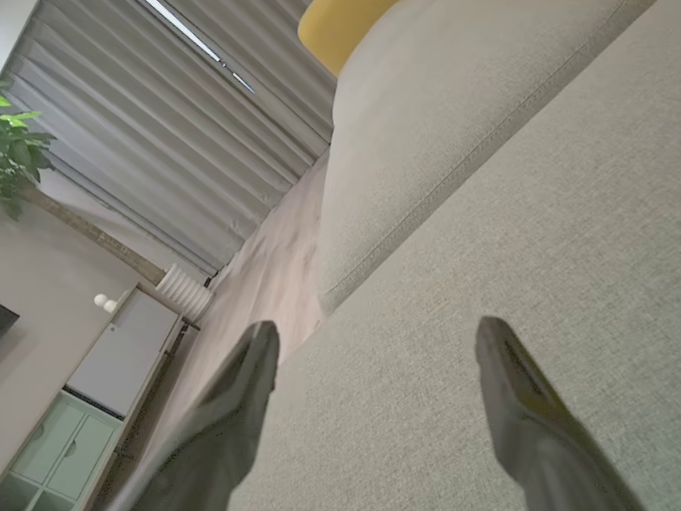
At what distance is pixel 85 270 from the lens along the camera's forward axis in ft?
11.166

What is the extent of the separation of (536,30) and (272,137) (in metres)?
3.261

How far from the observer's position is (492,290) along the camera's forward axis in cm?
28.6

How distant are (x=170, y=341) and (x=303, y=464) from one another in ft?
9.405

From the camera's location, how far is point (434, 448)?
0.236m

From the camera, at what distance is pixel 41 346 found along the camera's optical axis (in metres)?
2.770

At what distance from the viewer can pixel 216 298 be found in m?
3.452

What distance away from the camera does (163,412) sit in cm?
260.0

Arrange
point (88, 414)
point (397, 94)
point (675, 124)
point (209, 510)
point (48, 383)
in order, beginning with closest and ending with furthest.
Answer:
point (209, 510) → point (675, 124) → point (397, 94) → point (88, 414) → point (48, 383)

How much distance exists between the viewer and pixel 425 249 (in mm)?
398

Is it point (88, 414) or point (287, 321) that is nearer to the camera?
point (287, 321)

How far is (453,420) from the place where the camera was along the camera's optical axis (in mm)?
239

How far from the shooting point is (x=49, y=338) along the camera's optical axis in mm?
2842

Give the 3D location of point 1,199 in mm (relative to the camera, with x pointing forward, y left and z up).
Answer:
(3228, 2125, 344)

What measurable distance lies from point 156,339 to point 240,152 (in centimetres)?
156.0

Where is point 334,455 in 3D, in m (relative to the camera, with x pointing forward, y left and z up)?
(0.298, 0.003, -0.124)

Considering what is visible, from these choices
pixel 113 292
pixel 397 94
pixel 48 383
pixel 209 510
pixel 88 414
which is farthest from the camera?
pixel 113 292

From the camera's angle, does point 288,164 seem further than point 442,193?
Yes

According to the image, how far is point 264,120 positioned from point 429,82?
3.025m

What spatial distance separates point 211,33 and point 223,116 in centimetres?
53.6

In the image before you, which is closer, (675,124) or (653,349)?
(653,349)

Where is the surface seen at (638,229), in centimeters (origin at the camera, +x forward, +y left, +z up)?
(23.1, -14.4, 1.3)

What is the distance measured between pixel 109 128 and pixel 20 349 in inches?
70.05
